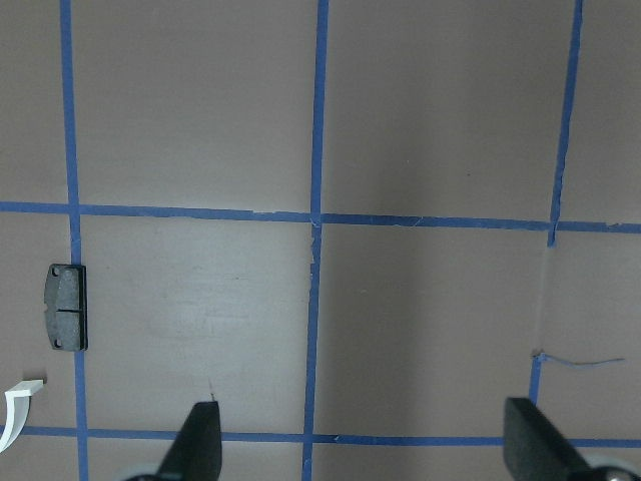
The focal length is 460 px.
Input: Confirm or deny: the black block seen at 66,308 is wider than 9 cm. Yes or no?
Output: No
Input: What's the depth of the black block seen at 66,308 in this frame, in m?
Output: 0.470
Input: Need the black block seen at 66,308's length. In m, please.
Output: 0.091
